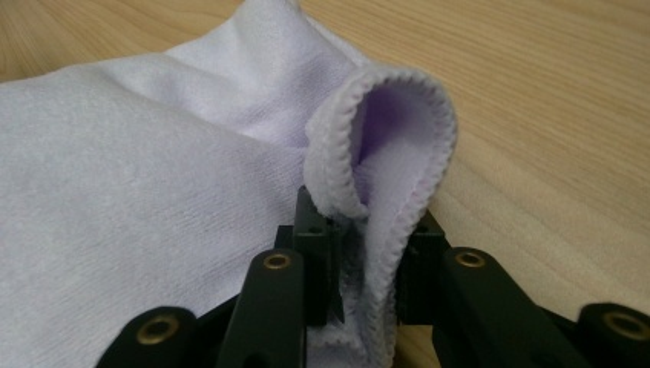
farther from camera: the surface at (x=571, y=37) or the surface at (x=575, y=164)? surface at (x=571, y=37)
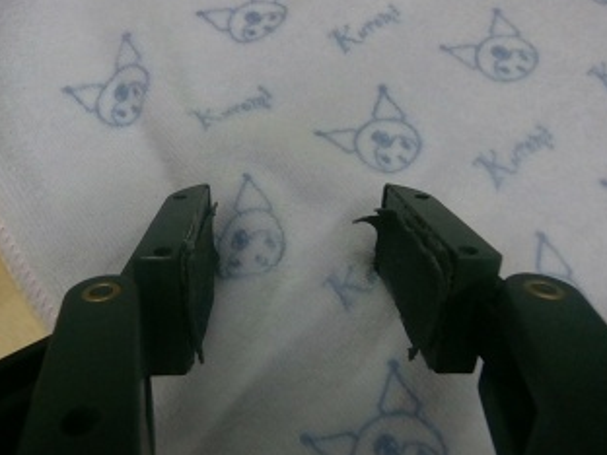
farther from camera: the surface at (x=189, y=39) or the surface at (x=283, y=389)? surface at (x=189, y=39)
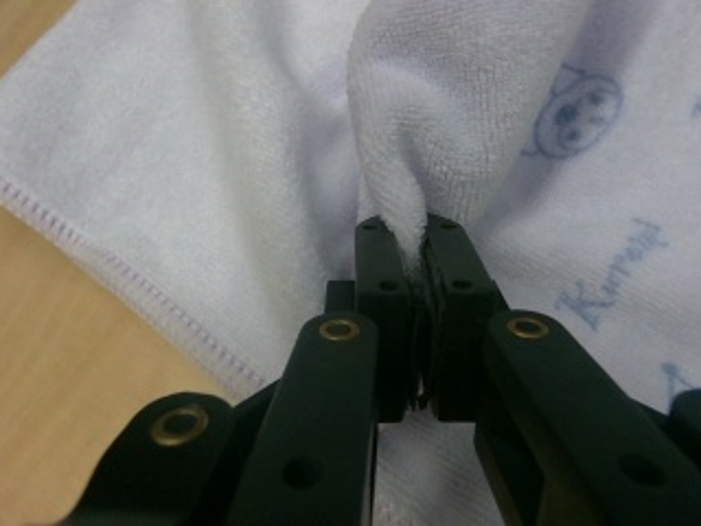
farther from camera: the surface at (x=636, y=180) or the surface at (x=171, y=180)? surface at (x=171, y=180)
